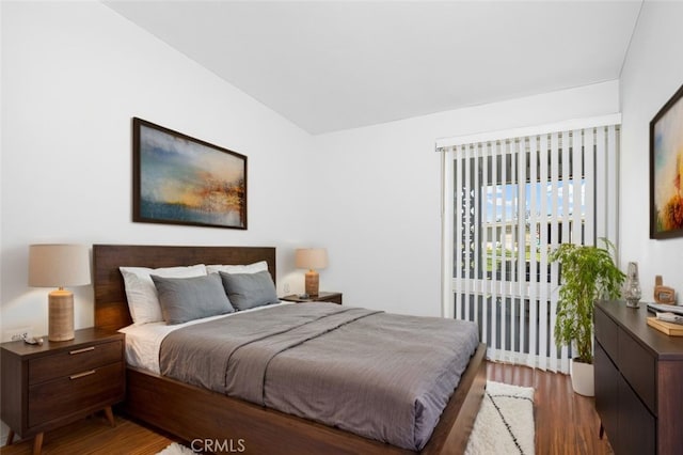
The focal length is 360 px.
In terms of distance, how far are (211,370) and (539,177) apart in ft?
11.4

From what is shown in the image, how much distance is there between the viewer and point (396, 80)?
3.57 m

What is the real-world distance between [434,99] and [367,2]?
1.71 meters

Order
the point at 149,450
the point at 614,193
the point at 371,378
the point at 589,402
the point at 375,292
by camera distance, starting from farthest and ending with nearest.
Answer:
the point at 375,292, the point at 614,193, the point at 589,402, the point at 149,450, the point at 371,378

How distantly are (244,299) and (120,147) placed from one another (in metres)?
1.57

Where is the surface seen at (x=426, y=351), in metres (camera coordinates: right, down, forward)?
(0.47, 0.69, 2.01)

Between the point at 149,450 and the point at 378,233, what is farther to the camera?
the point at 378,233

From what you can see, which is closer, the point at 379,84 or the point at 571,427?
the point at 571,427

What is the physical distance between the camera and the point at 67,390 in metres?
2.09

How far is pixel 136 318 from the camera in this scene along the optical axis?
267 centimetres

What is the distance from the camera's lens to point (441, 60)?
319 centimetres

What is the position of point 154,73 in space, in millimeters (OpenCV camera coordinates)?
(-1568, -1291, 3020)

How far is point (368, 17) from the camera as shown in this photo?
8.66 feet

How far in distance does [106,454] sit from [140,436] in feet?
0.68

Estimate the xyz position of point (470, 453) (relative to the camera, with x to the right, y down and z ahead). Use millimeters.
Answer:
(737, 1294, 2068)

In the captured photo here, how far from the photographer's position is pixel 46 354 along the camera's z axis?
1.98 metres

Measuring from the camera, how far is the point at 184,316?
2.62 meters

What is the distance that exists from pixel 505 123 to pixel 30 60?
4.10 m

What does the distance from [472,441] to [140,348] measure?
222 centimetres

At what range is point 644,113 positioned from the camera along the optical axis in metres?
2.50

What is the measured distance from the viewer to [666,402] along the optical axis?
1191 millimetres

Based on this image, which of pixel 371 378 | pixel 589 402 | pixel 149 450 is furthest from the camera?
pixel 589 402

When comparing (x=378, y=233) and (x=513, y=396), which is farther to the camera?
(x=378, y=233)
